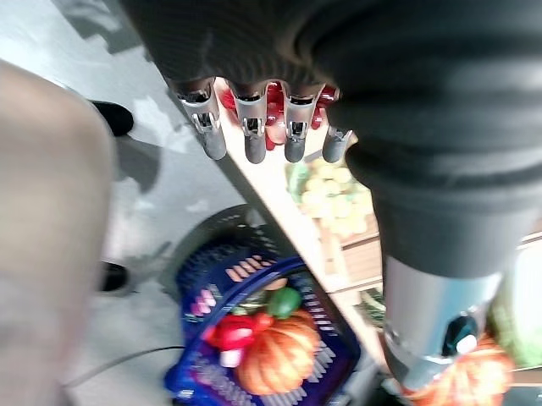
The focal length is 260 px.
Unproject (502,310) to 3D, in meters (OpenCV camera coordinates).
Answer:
(0.383, 0.155, 0.450)

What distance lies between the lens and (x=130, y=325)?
2.389ft

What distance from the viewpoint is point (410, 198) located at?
0.058 meters

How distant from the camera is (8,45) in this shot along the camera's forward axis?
45.9cm

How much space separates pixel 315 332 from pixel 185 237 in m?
0.417

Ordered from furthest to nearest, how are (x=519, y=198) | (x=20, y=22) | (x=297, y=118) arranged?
(x=20, y=22)
(x=297, y=118)
(x=519, y=198)

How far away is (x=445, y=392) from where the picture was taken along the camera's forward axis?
47.4 centimetres

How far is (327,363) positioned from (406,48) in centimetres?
76.6

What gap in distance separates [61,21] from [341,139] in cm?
63.9

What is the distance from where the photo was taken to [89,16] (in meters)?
0.503

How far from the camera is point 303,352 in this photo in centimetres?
59.5

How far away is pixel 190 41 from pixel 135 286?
0.750 metres

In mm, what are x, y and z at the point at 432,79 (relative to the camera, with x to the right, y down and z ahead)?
(26, -23, 44)

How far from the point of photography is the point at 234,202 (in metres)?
0.767

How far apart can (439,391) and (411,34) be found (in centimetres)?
61.5

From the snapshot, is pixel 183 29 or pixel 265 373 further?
pixel 265 373

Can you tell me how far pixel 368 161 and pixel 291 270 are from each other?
1.329 ft

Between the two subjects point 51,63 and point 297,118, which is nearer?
point 297,118

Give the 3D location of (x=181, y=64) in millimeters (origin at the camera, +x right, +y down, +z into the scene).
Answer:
(-28, -46, 79)

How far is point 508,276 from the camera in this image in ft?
1.302

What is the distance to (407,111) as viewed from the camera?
49mm

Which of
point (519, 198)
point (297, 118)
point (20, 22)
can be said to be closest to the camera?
point (519, 198)

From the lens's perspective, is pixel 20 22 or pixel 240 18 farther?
pixel 20 22
